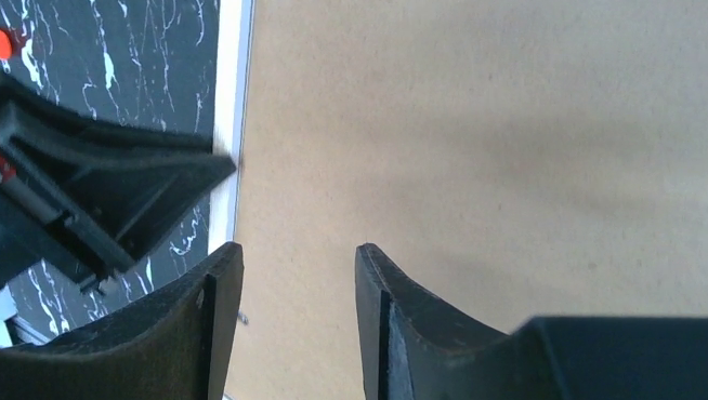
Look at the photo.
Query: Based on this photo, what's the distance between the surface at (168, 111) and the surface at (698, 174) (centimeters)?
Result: 29.5cm
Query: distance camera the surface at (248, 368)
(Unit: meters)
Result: 0.349m
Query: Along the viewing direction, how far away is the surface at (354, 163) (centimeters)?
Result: 24.0cm
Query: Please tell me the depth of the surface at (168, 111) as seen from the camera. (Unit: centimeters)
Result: 31.8cm
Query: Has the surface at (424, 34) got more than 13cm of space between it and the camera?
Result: Yes
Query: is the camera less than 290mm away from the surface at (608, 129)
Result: Yes
